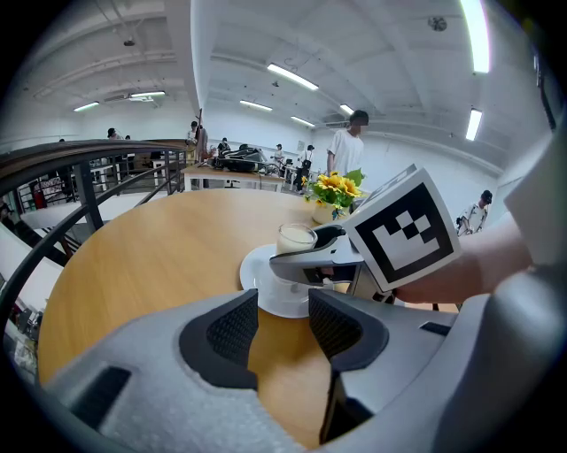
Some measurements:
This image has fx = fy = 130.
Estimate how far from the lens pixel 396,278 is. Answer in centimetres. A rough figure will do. 7 centimetres
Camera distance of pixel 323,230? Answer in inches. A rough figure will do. 8 inches
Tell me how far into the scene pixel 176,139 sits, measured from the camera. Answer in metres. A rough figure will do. 4.01 metres
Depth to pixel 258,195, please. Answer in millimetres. 615 millimetres
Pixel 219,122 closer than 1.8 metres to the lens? no
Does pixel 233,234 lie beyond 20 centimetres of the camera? yes
